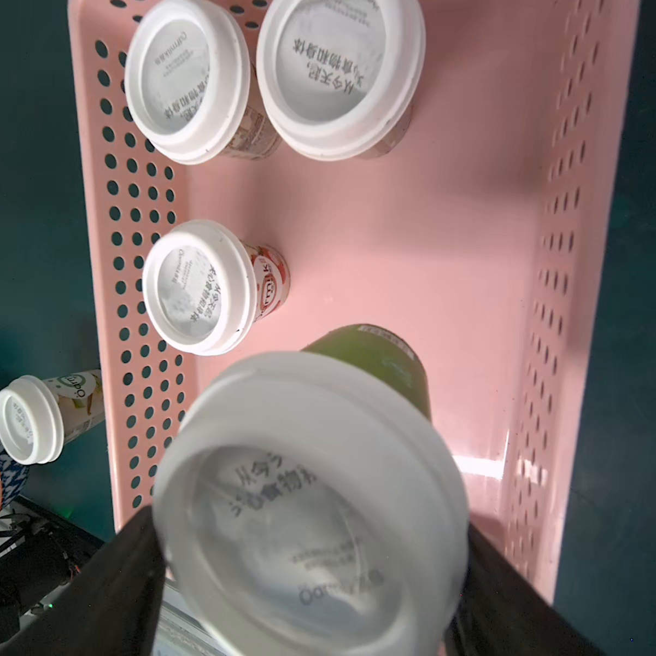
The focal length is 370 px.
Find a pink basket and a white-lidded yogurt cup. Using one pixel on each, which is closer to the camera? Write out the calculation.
Pink basket: pixel (445, 240), depth ≈ 21.6 cm
White-lidded yogurt cup: pixel (339, 51), depth ≈ 15.8 cm
Depths: 15.8 < 21.6
Closer to the camera: white-lidded yogurt cup
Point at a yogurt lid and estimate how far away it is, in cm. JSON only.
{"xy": [189, 56], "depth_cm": 18.8}
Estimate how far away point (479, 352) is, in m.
0.216
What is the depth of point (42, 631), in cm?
6.1
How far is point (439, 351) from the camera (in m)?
0.226
